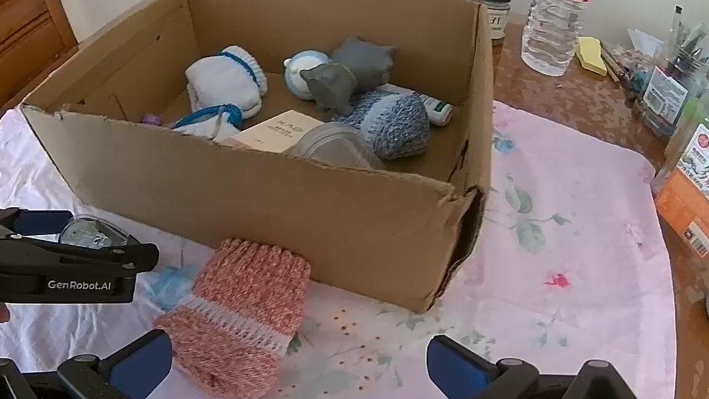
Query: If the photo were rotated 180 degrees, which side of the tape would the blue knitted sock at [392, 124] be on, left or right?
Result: left
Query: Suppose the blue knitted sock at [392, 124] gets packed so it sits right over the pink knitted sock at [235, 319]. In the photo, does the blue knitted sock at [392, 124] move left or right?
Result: left
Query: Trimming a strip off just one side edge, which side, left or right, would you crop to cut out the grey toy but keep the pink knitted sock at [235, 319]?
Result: right
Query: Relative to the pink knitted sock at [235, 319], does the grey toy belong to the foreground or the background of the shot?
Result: the background
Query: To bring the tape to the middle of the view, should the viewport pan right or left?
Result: left
